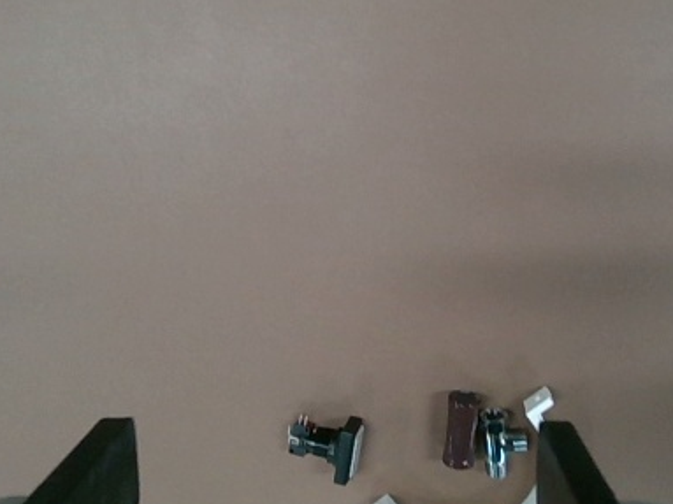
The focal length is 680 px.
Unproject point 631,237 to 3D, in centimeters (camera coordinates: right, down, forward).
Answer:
(25.2, -1.2, 56.7)

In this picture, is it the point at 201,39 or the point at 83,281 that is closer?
the point at 201,39

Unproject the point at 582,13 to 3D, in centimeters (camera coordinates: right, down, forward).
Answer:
(20.3, -19.7, 53.6)

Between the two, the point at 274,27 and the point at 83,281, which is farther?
the point at 83,281

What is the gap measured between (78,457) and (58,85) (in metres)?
0.526

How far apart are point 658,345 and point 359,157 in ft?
1.008

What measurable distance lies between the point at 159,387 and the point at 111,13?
33.2 centimetres

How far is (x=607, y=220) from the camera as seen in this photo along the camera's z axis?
1.860 feet

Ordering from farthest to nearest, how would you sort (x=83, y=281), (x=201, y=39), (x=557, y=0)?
(x=83, y=281)
(x=201, y=39)
(x=557, y=0)

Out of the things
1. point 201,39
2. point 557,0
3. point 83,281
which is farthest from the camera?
point 83,281

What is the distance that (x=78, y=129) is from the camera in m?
0.598

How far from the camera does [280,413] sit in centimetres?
63.0

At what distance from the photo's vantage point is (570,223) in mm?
571

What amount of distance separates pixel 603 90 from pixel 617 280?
0.163 metres

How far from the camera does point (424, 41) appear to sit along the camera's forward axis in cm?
55.3

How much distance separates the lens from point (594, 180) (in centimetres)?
56.1

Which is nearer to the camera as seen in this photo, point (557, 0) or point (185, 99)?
point (557, 0)

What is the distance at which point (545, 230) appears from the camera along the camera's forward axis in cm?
57.4

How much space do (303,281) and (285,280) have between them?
0.016 metres

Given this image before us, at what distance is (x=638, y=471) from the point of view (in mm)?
606

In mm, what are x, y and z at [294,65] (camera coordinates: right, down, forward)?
(-35, -157, 568)

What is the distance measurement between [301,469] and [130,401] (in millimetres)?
167

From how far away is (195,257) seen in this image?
2.001 feet
